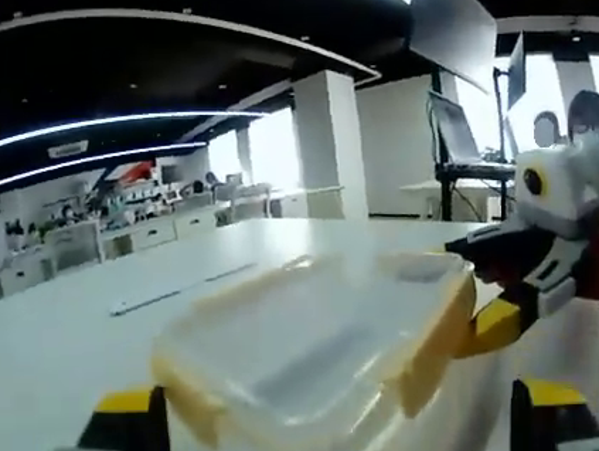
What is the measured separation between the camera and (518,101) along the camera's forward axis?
1.149 meters

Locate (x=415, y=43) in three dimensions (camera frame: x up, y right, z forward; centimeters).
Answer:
(50.0, 29.3, 65.2)

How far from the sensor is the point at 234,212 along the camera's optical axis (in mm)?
2824

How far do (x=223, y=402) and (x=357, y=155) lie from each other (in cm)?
483.3

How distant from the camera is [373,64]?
445.3 centimetres

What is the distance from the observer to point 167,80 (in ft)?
12.518

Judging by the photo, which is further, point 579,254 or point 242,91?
point 242,91

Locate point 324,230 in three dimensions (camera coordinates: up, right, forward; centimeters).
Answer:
(-1.3, 7.0, 82.2)

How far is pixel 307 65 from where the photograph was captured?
170.74 inches

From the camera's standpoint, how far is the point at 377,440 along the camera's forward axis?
13.9cm

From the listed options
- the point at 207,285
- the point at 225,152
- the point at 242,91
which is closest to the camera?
the point at 207,285

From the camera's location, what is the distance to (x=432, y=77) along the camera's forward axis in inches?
34.18

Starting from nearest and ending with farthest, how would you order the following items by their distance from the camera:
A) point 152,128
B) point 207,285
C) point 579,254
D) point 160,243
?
point 579,254 < point 207,285 < point 160,243 < point 152,128

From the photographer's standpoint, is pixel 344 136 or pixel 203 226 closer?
pixel 203 226

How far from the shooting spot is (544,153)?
156 millimetres

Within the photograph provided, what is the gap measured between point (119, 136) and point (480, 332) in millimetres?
6979

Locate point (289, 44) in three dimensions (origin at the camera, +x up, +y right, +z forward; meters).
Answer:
(2.494, -0.207, 3.586)

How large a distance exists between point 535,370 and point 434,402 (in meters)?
0.088

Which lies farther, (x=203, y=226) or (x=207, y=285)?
(x=203, y=226)

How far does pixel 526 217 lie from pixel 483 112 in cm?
463.3

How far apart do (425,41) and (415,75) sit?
4566 mm

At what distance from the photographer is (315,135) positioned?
14.936 ft

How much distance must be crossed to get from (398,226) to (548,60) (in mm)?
4694
